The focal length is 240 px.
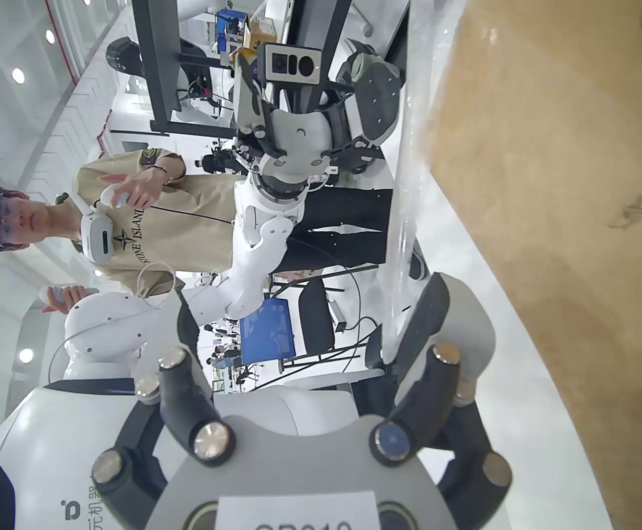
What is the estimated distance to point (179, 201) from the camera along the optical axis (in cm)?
74.3

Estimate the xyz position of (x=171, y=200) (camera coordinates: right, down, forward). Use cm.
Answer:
(-43.7, -19.3, 73.6)

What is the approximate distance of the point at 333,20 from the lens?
39.7 cm

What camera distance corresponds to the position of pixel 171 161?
0.72m

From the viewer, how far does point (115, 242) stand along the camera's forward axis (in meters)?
0.73

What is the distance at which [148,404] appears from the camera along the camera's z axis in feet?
0.24

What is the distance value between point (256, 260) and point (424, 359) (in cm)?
39.0

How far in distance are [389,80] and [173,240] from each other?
750 mm

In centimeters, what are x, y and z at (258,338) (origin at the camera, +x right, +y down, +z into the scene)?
(-34.5, 47.3, 151.7)

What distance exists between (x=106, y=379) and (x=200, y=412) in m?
0.40

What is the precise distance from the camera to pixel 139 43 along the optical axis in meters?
0.39

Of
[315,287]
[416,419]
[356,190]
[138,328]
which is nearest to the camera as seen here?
[416,419]

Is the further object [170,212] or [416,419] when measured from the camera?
[170,212]

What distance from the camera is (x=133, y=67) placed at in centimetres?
103.1

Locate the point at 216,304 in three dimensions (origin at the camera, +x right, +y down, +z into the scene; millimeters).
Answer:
(-200, 87, 501)

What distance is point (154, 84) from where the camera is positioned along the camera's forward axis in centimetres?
44.9

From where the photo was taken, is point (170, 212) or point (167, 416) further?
point (170, 212)

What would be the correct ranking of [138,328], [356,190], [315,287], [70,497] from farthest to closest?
1. [315,287]
2. [356,190]
3. [138,328]
4. [70,497]

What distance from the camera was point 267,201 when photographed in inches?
12.23

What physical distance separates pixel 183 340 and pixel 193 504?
5.2 cm

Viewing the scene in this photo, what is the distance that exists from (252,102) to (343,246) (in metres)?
0.82

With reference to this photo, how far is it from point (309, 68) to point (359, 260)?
814 millimetres

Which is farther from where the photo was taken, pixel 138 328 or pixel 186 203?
pixel 186 203
